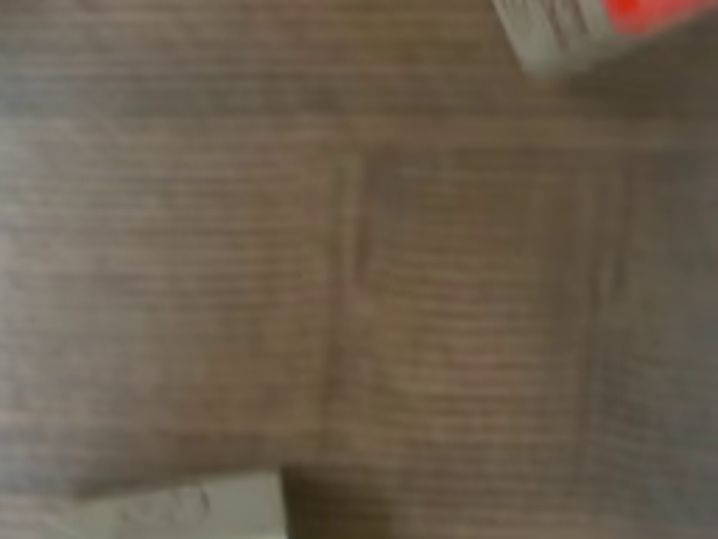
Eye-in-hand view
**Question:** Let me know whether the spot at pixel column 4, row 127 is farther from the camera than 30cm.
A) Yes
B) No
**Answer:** B) No

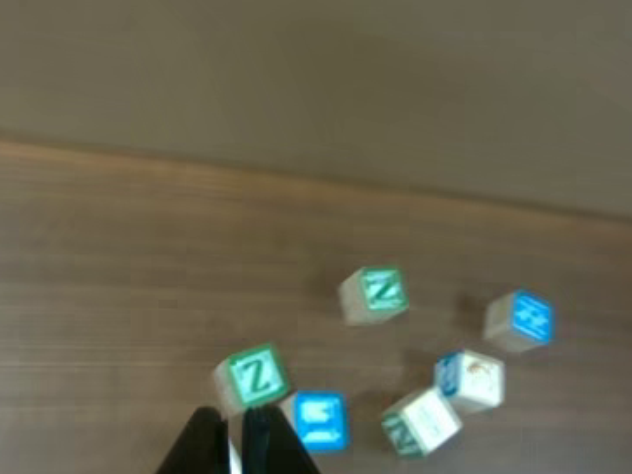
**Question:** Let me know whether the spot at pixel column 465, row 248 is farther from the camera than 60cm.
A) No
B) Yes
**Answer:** A) No

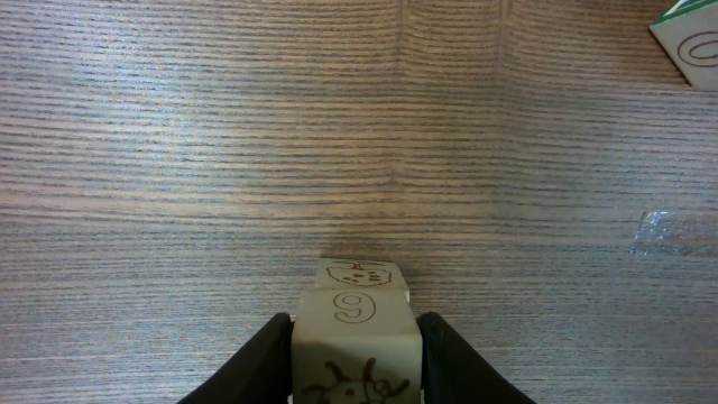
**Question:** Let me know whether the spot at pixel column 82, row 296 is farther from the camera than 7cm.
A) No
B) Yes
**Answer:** B) Yes

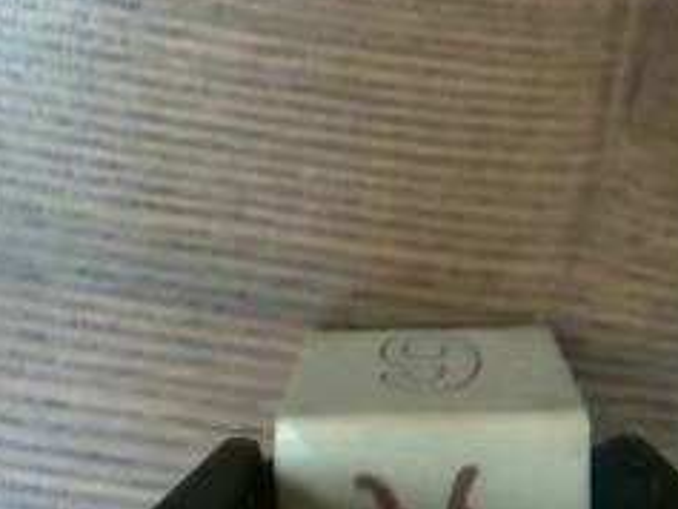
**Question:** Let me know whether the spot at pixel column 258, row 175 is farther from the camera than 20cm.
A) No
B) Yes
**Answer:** A) No

